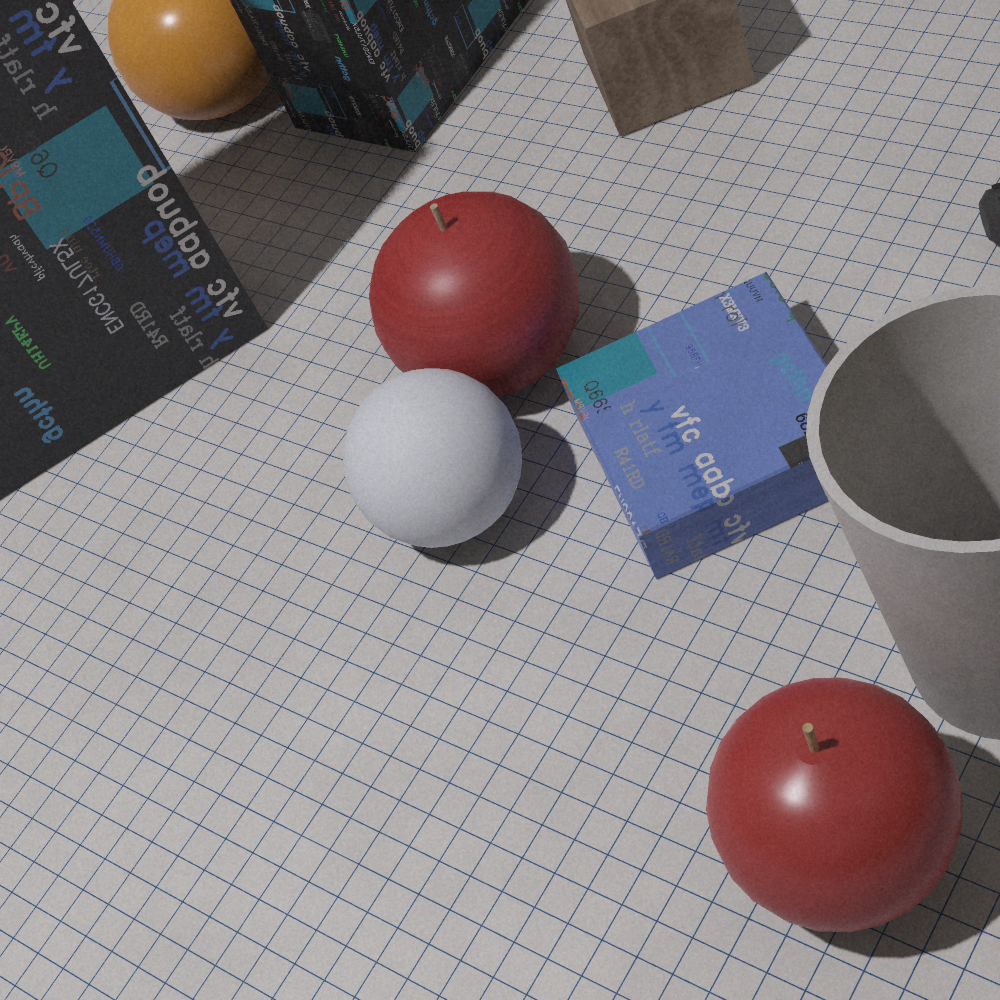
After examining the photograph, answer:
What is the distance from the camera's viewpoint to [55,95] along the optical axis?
0.559 meters

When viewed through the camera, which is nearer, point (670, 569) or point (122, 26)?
point (670, 569)

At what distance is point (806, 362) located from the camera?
541 mm

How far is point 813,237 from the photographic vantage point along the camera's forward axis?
605mm

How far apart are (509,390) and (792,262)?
0.108 metres

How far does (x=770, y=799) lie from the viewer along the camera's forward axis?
424 mm

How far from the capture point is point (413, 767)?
0.526m

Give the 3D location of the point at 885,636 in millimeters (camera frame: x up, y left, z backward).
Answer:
(-39, -111, -505)

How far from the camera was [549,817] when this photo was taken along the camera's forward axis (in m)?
0.502

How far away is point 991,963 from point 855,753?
2.75 inches

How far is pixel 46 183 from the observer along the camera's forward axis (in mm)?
576

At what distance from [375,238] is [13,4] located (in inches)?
7.01

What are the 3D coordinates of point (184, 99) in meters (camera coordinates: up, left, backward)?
(0.162, 0.128, -0.713)

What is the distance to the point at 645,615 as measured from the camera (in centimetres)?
53.3

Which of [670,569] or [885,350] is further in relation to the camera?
[670,569]

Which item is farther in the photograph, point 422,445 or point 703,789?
point 422,445

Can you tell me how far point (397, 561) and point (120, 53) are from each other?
0.889 feet

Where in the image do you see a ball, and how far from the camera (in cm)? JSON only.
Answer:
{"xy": [432, 457], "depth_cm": 53.0}
